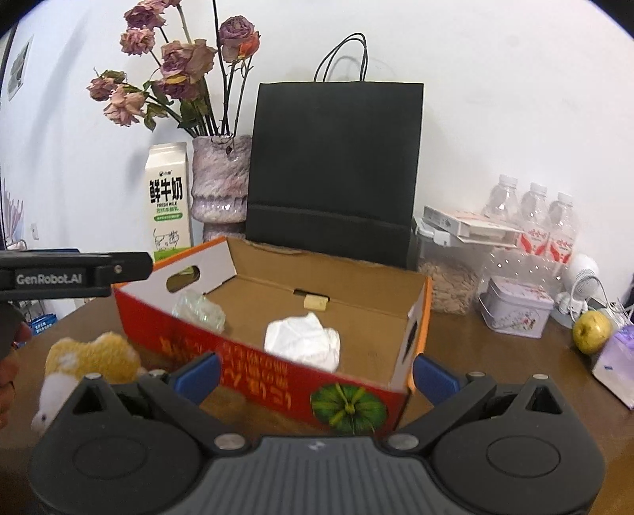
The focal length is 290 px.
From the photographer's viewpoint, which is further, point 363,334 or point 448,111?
point 448,111

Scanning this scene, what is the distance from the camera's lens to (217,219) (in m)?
0.449

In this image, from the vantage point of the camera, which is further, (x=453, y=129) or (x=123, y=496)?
(x=453, y=129)

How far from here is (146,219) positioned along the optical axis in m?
0.662

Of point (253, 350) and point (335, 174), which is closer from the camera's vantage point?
point (253, 350)

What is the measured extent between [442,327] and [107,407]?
0.396 metres

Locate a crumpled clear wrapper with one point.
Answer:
(200, 311)

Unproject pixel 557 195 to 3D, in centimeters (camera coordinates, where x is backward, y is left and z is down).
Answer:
(-38.0, -42.8, -16.2)

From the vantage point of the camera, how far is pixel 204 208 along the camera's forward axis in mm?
445

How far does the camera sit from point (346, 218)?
40.6cm

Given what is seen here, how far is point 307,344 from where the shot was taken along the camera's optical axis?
0.296m

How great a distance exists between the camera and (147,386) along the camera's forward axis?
0.074 meters

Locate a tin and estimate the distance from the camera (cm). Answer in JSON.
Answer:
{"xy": [515, 311], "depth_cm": 35.4}

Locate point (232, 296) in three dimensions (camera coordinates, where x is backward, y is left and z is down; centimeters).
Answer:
(-42.8, 12.8, 1.5)

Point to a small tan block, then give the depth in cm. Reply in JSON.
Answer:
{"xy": [316, 303], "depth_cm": 40.4}

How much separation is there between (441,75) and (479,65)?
78 mm

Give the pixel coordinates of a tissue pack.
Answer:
(618, 365)

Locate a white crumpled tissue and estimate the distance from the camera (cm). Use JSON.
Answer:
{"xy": [303, 343], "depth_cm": 29.7}

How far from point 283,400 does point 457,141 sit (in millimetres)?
465

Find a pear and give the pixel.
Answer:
[592,331]

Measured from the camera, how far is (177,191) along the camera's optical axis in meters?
0.430

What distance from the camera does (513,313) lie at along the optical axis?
35.5cm

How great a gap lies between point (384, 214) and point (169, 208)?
344 millimetres
